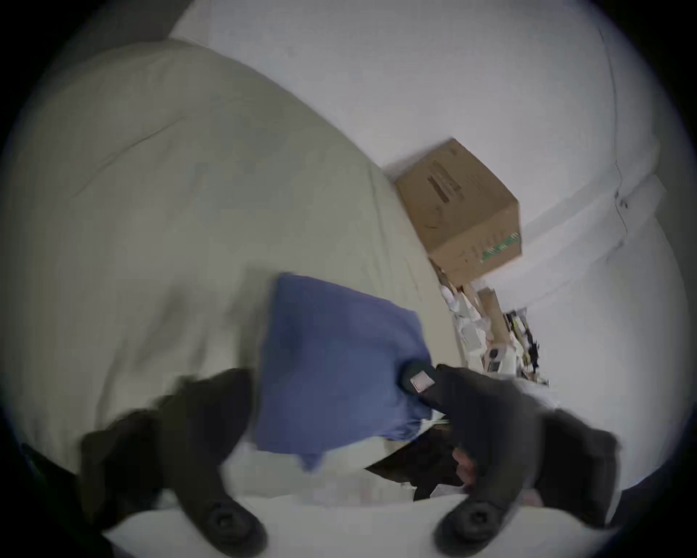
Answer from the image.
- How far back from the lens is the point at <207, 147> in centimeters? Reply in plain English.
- In camera coordinates, the point at <207, 147> has a depth of 20.2 cm.
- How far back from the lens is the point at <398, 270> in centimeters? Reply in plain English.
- In camera coordinates, the point at <398, 270> has a depth of 49.7 cm.
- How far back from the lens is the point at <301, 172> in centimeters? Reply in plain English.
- In camera coordinates, the point at <301, 172> has a depth of 36.0 cm.
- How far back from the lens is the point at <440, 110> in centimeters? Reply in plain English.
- In camera coordinates, the point at <440, 110> has a depth of 80.2 cm.
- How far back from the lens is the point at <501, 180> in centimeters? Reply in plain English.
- In camera coordinates, the point at <501, 180> has a depth of 120.7 cm.
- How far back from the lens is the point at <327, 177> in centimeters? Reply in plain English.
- In camera coordinates, the point at <327, 177> has a depth of 44.3 cm.
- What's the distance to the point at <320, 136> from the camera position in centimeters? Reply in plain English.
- The point at <320, 136> has a depth from the camera of 57.9 cm.
